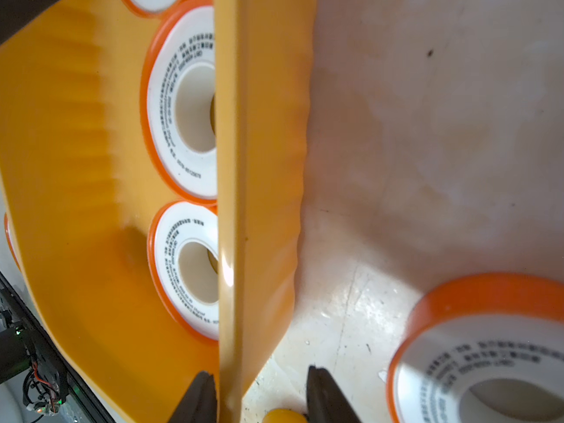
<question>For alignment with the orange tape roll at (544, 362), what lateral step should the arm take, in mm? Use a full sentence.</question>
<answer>The left/right gap between the gripper fingers and the orange tape roll at (544, 362) measures 72 mm to the right.</answer>
